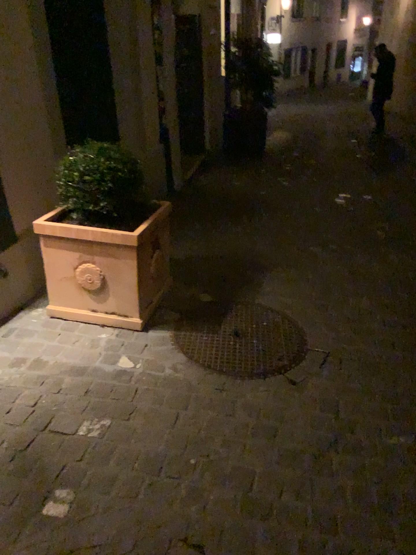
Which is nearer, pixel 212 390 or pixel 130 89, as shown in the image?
pixel 212 390

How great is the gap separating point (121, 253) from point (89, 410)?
0.79 meters

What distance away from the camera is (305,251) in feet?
11.4

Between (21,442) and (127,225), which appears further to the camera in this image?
(127,225)

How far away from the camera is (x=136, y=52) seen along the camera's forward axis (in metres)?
3.94

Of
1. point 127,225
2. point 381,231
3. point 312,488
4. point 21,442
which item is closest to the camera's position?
point 312,488

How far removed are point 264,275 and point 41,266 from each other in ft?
4.66

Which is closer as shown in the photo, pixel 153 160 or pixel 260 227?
pixel 260 227

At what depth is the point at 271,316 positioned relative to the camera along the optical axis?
2.62 meters

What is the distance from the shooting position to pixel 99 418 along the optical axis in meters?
1.85

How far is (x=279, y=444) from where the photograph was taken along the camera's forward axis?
1.74 metres

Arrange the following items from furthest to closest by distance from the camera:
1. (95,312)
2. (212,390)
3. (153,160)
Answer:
(153,160), (95,312), (212,390)

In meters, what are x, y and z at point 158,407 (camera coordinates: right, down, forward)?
(-0.21, 0.57, 1.92)

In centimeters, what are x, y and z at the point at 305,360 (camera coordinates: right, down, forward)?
(49, 44, 226)

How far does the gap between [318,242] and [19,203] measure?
222 centimetres

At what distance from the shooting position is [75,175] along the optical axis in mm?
2254

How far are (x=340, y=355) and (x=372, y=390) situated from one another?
28 cm

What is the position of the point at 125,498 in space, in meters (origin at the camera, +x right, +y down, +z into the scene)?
(-0.27, 0.76, 1.53)

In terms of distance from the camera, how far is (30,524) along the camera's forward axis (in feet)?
4.70

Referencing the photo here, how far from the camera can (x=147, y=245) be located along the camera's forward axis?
245 centimetres

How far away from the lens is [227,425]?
1834 millimetres

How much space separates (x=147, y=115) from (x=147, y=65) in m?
0.42

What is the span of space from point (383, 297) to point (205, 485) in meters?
1.75
